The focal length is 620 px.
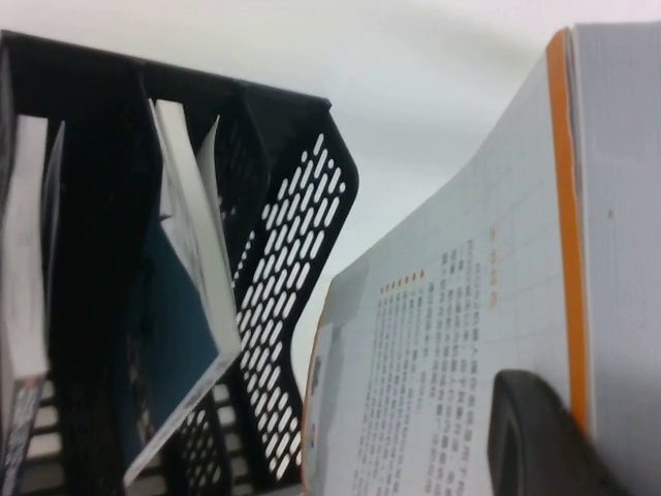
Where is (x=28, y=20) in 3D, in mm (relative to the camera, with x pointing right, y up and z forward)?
(-190, 150, 399)

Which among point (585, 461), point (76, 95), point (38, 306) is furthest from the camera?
point (76, 95)

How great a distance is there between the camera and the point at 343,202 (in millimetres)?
505

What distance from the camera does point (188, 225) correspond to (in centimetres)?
37.4

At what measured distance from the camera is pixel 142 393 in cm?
42.8

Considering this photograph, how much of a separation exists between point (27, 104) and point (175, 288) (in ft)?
0.569

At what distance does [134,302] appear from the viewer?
43.0 centimetres

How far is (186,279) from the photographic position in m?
0.361

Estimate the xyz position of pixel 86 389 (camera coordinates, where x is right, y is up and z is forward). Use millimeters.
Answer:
(-193, -107, 505)

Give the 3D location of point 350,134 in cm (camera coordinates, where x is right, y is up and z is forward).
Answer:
(2.2, 11.1, 57.0)

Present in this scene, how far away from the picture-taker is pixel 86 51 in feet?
1.374

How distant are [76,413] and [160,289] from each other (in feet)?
0.593

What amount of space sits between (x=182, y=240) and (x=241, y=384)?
25.5cm

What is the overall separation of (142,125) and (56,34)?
0.084 m

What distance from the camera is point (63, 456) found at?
0.491 m

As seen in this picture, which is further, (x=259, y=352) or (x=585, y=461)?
(x=259, y=352)

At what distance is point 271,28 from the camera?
46.1 centimetres

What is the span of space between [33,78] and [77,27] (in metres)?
0.044

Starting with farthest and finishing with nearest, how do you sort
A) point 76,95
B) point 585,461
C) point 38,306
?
1. point 76,95
2. point 38,306
3. point 585,461

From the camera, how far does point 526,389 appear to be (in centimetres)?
10.1

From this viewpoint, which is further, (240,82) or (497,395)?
(240,82)

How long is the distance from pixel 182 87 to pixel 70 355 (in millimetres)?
240
